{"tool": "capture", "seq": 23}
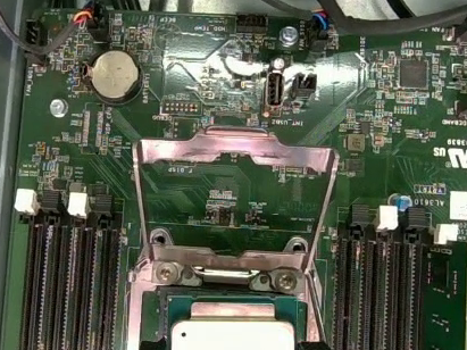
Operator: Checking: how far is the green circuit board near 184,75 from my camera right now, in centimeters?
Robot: 18.8
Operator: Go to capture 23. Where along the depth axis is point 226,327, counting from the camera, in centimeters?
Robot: 14.5
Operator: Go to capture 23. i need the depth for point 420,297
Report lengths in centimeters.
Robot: 17.6
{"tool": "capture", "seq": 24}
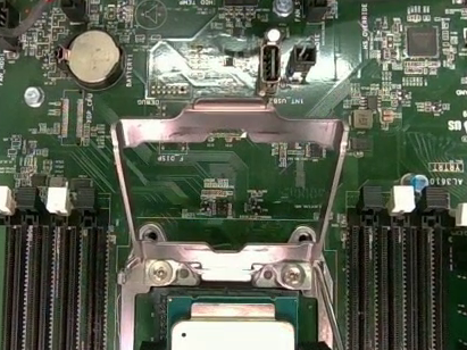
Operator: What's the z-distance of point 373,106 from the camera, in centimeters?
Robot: 16.9
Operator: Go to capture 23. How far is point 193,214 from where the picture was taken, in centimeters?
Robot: 18.2
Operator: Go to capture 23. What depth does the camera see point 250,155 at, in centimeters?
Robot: 18.6
